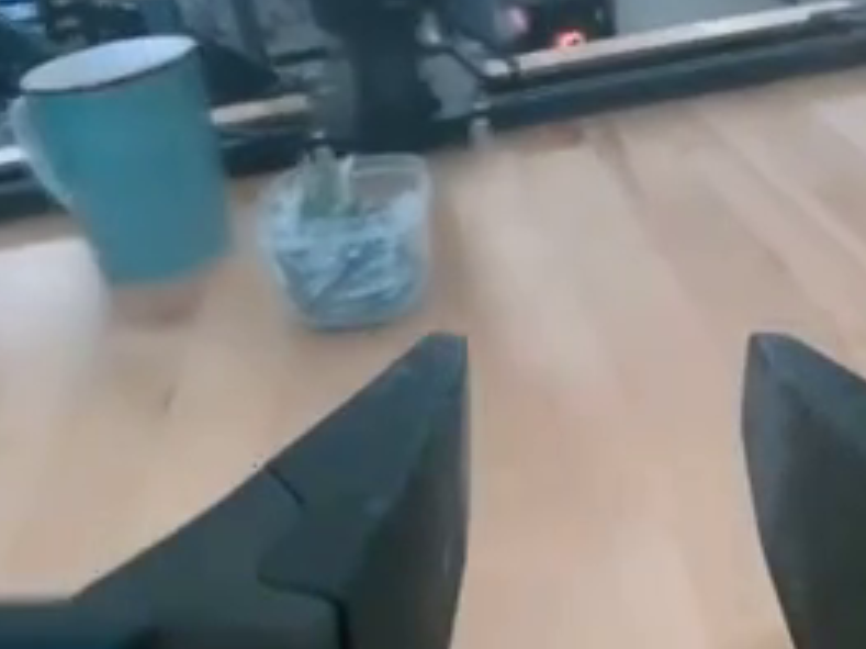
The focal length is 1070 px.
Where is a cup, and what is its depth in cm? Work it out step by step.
Position in the image: (107, 116)
Opposite edges: (44, 183), (214, 145)
Size in the image = sqrt((214 - 44)^2 + (183 - 145)^2) = 174 px
Real size: about 9.5 cm
Depth = focal length * real size / size in the image = 1070 * 9.5 / 174 = 58.4 cm
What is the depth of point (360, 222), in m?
0.50
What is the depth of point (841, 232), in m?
0.54
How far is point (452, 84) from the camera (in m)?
0.78
